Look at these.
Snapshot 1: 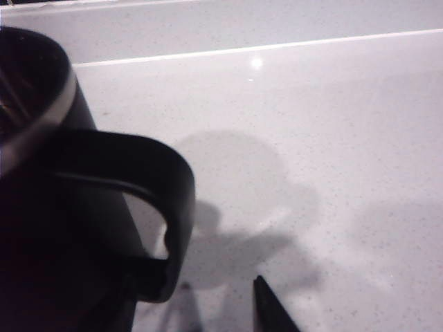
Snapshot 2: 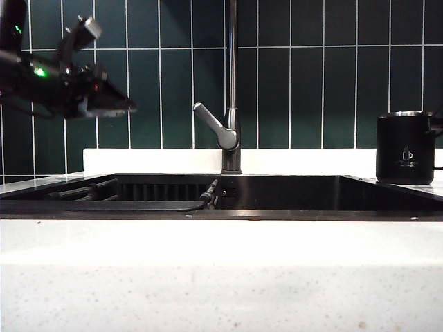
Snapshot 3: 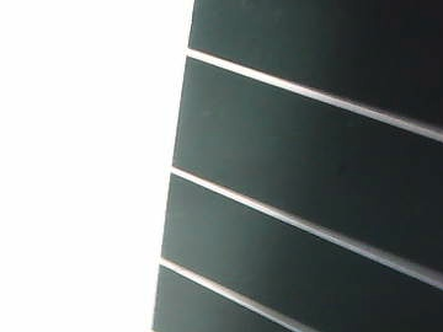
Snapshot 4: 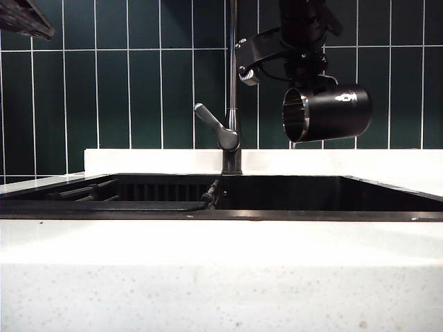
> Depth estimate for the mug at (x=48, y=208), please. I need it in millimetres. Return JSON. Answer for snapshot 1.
{"result_mm": 84}
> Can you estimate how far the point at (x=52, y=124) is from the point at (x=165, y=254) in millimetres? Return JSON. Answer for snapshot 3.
{"result_mm": 128}
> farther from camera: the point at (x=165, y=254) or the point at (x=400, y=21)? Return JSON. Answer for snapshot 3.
{"result": "point at (x=165, y=254)"}
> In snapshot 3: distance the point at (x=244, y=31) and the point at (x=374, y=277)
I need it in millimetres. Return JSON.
{"result_mm": 151}
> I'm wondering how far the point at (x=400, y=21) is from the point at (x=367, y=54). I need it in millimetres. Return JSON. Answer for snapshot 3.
{"result_mm": 20}
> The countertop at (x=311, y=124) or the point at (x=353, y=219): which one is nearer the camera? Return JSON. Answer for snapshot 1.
{"result": "point at (x=353, y=219)"}
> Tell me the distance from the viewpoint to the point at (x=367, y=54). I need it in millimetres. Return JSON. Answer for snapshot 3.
{"result_mm": 267}
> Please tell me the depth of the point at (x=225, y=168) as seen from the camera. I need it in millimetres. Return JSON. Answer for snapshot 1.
{"result_mm": 213}
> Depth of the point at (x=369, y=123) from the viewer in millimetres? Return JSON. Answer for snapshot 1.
{"result_mm": 243}
